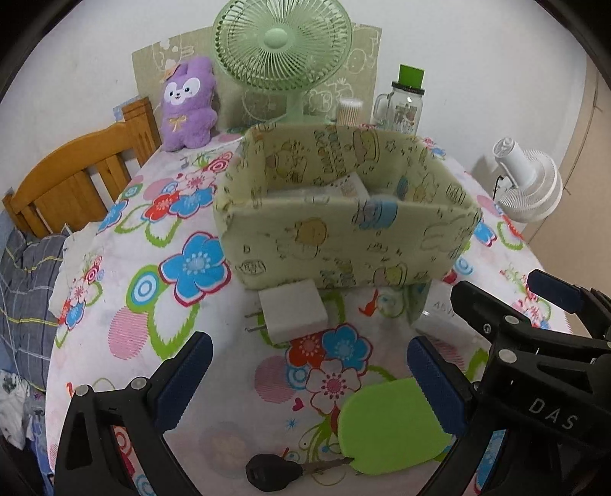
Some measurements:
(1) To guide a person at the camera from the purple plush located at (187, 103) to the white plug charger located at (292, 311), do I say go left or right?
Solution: right
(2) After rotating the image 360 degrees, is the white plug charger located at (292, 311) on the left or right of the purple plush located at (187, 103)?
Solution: right
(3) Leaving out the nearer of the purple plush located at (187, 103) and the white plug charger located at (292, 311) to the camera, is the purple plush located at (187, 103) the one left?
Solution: yes
